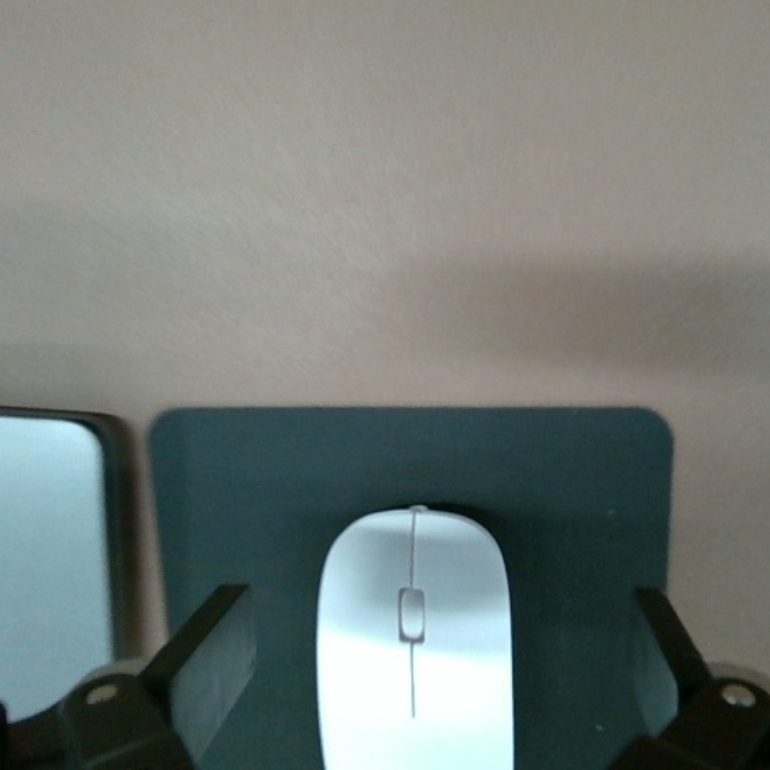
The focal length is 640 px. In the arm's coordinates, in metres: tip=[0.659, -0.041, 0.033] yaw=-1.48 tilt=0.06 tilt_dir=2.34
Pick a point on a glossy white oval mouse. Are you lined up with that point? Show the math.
Glossy white oval mouse: pixel (412, 633)
Going straight down, the gripper lands at: (447, 591)
Gap right in the picture ≈ -0.010 m
Gap up in the picture ≈ -0.013 m
Picture right, in the arm's axes = (cos(yaw), sin(yaw)) = (cos(-1.48), sin(-1.48)) = (0.091, -0.996)
Picture up, in the arm's axes = (-sin(yaw), cos(yaw)) = (0.996, 0.091)
Move = gap right × picture right + gap up × picture up = -0.010 × (0.091, -0.996) + (-0.013) × (0.996, 0.091) = (-0.014, 0.009) m
New position = tip + move = (0.659, -0.041) + (-0.014, 0.009) = (0.645, -0.032) m
Distance to move = √((-0.014)² + 0.009²) = 0.017 m
Lined up (within 0.02 m)? 0.017 < 0.02, so yes
